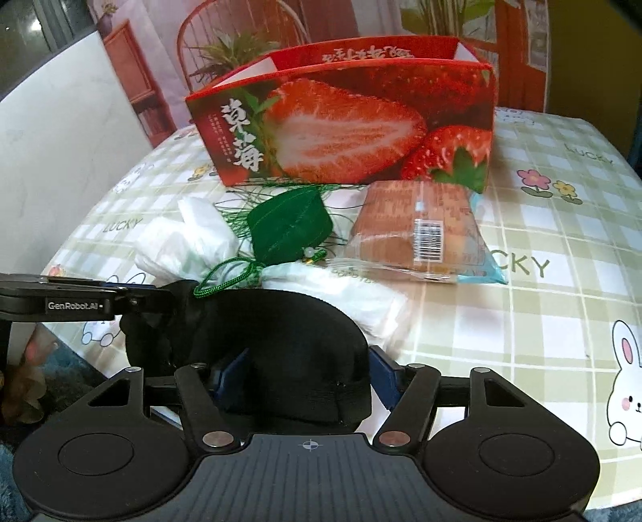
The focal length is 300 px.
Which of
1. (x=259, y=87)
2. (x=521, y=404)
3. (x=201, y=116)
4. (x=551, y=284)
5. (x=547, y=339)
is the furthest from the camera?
(x=201, y=116)

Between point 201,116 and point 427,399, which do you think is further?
point 201,116

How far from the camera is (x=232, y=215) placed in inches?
12.80

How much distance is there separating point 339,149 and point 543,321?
0.777 feet

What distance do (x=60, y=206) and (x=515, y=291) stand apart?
4.672 feet

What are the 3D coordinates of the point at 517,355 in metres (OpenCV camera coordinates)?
(0.137, 0.048, 0.157)

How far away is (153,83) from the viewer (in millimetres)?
749

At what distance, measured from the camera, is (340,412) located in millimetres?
130

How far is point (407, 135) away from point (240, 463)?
0.271 metres

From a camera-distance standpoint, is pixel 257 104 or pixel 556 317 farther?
pixel 257 104

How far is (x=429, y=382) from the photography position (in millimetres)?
81

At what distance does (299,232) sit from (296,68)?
5.93 inches

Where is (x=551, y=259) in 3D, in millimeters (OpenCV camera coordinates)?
(204, -18, 189)

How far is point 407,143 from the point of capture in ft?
0.803

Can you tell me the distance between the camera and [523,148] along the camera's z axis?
294mm

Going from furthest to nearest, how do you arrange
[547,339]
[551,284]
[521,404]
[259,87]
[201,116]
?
[201,116] → [259,87] → [551,284] → [547,339] → [521,404]

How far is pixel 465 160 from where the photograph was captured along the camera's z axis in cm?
23.3

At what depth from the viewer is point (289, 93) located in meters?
0.241

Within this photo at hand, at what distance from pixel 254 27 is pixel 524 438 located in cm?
81.8

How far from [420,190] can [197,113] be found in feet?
0.831

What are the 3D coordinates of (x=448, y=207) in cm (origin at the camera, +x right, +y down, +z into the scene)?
(9.7, -5.0, 18.5)

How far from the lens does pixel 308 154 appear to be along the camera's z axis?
29.3cm

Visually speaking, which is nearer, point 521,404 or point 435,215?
point 521,404
